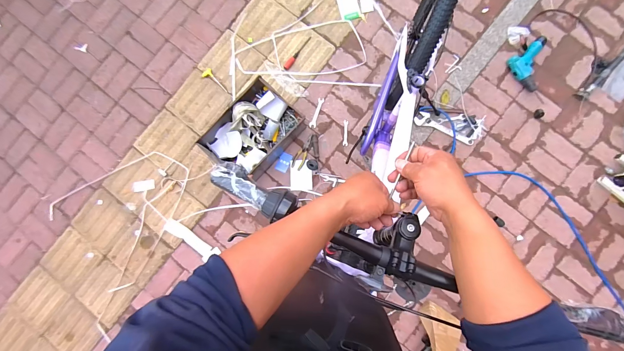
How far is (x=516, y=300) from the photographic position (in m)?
0.300

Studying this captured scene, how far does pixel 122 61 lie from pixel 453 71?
1.622 m

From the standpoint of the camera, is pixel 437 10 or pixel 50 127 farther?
pixel 50 127

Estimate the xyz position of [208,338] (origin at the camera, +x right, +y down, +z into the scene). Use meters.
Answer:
(-0.093, 0.147, 0.250)

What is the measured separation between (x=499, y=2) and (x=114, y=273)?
223.3 centimetres

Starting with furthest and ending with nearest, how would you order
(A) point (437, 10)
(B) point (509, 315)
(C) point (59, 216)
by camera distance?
(C) point (59, 216) → (A) point (437, 10) → (B) point (509, 315)

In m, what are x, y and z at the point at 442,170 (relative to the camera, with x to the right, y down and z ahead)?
(0.181, -0.007, 0.387)

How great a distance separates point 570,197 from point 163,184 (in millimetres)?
1870

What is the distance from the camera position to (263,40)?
4.476 ft

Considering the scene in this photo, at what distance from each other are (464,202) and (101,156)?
1.615 meters

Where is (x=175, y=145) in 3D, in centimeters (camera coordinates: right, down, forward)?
(-66.0, -14.4, 134.8)

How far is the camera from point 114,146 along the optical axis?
4.521ft

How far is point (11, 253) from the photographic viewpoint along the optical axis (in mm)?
1372

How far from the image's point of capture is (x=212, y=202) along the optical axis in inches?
52.23

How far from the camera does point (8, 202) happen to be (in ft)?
4.369

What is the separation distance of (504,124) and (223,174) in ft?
4.390

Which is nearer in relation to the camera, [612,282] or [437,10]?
[437,10]

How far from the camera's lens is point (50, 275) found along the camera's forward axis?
1364mm

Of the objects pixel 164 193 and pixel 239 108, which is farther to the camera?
pixel 164 193

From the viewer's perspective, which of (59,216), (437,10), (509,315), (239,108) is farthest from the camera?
(59,216)

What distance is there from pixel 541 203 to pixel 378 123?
0.872 metres

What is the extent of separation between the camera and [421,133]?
128.8cm

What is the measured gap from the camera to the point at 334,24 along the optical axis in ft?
4.444
